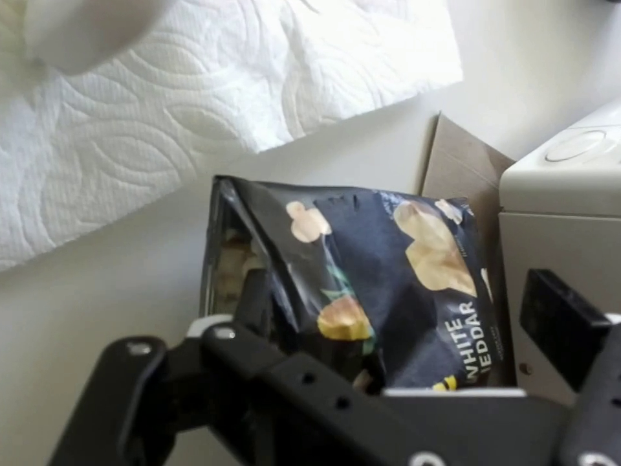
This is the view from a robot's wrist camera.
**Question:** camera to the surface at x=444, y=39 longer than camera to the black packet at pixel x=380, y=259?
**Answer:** Yes

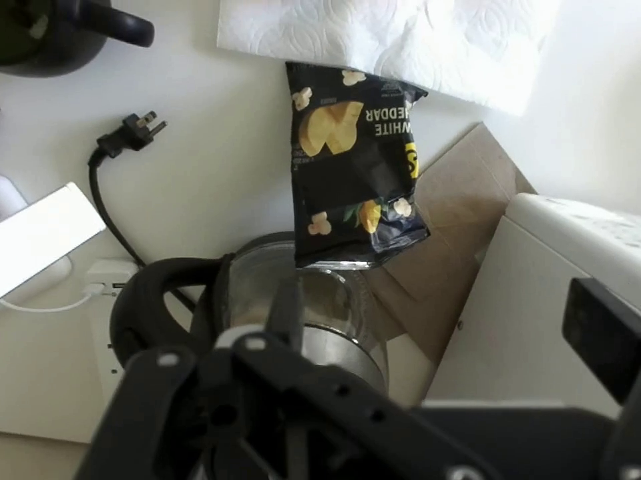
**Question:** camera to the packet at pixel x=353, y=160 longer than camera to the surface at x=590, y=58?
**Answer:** No

